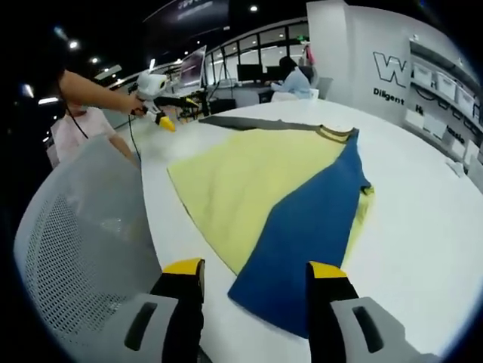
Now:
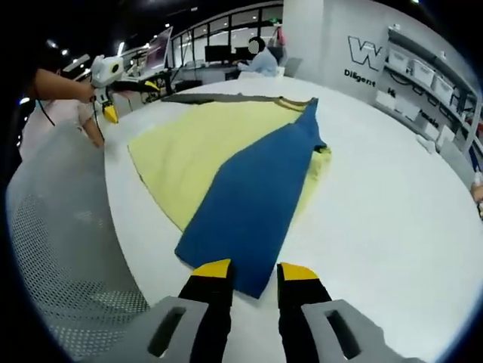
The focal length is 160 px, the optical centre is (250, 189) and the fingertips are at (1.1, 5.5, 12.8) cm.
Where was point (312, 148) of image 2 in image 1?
[358, 189]
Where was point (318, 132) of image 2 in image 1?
[361, 169]
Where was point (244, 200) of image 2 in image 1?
[298, 245]
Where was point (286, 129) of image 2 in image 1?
[331, 164]
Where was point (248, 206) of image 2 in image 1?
[302, 252]
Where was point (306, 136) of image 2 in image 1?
[351, 173]
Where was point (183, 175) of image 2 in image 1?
[233, 212]
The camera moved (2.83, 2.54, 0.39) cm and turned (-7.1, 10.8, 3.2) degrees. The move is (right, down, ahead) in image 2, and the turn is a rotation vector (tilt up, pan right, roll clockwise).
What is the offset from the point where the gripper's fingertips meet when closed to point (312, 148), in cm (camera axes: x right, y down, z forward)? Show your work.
Same point in image 1: (358, 189)
Lens distortion: too large to triangulate
Estimated depth ≈ 22.0 cm
Right of the camera ≈ 9.2 cm
Down from the camera ≈ -6.1 cm
From the fingertips = (right, down, depth) - fingertips = (9.2, -6.1, 22.0) - (1.1, 5.5, 12.8) = (8.1, -11.6, 9.2) cm
Would the fingertips close on that exact spot? no
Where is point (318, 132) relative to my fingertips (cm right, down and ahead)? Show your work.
Same point in image 1: (361, 169)
Lens distortion: too large to triangulate
Estimated depth ≈ 27.0 cm
Right of the camera ≈ 12.8 cm
Down from the camera ≈ -10.7 cm
From the fingertips = (right, down, depth) - fingertips = (12.8, -10.7, 27.0) - (1.1, 5.5, 12.8) = (11.7, -16.2, 14.2) cm
Would the fingertips close on that exact spot? no
